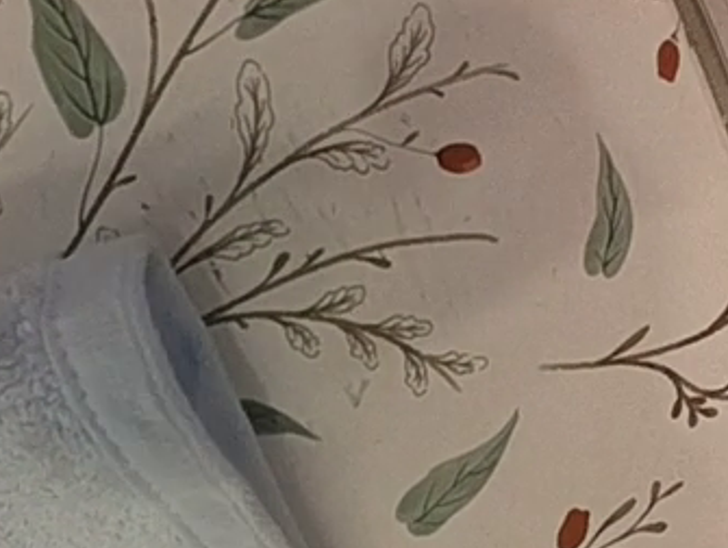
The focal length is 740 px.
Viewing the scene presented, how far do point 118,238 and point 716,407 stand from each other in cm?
13.2

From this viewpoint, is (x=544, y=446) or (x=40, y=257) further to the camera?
(x=544, y=446)

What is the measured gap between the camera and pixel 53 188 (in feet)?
0.398

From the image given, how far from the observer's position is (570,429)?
148 millimetres

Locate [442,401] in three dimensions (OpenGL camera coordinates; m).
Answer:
(0.015, -0.024, -0.142)

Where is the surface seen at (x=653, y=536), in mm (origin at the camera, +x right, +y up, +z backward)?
(69, -59, -158)

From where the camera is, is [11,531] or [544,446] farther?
[544,446]

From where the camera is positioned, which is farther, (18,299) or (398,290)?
(398,290)

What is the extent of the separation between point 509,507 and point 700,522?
0.175ft

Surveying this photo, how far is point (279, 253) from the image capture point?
0.429 feet

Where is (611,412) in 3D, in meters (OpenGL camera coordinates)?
(0.053, -0.028, -0.149)

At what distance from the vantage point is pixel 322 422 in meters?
0.138

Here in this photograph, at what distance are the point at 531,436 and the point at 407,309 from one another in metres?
0.038

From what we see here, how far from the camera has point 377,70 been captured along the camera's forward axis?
12.8cm

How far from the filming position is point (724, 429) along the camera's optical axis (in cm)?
15.6

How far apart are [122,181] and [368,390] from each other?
59mm

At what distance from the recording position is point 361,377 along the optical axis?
138 mm

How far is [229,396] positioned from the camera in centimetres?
13.3

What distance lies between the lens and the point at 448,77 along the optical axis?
0.131 m

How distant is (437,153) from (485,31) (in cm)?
2.4

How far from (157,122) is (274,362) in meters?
0.048
